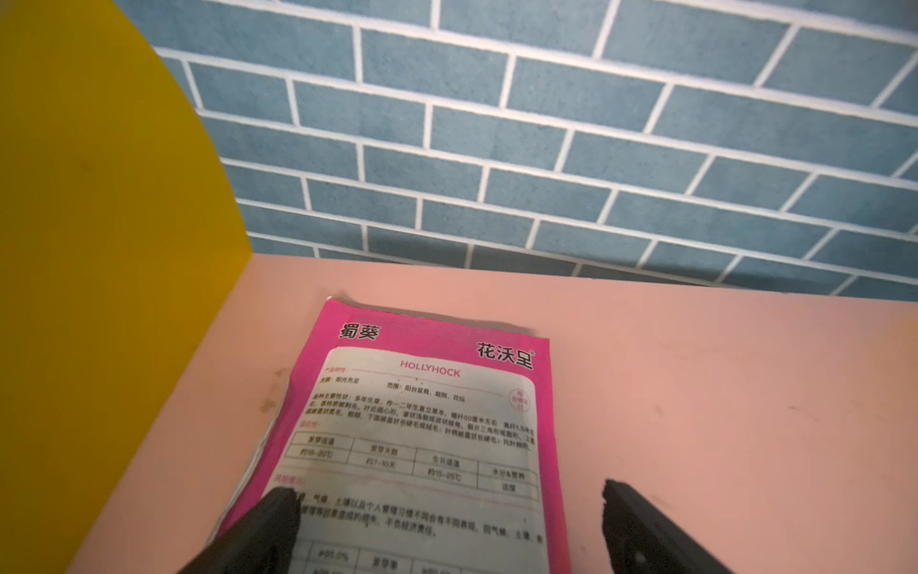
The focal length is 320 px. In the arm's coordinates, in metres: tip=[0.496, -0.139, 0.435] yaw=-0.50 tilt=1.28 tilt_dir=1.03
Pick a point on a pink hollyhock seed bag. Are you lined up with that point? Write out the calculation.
Pink hollyhock seed bag: pixel (427, 436)
Spot straight below the gripper: (442, 505)
Gap right in the image: about -0.006 m
Gap up in the image: about 0.021 m
Image right, in the arm's axes = (cos(yaw), sin(yaw)) = (cos(-0.50), sin(-0.50)) = (0.878, -0.479)
Image up, in the arm's axes = (-sin(yaw), cos(yaw)) = (0.479, 0.878)
Move = gap right * image right + gap up * image up = -0.006 * (0.878, -0.479) + 0.021 * (0.479, 0.878) = (0.005, 0.021) m
New position = tip + move = (0.496, -0.139) + (0.005, 0.021) = (0.501, -0.118) m
Distance to move = sqrt(0.005^2 + 0.021^2) = 0.022 m
Lined up (within 0.02 m)? 0.022 >= 0.02, so no
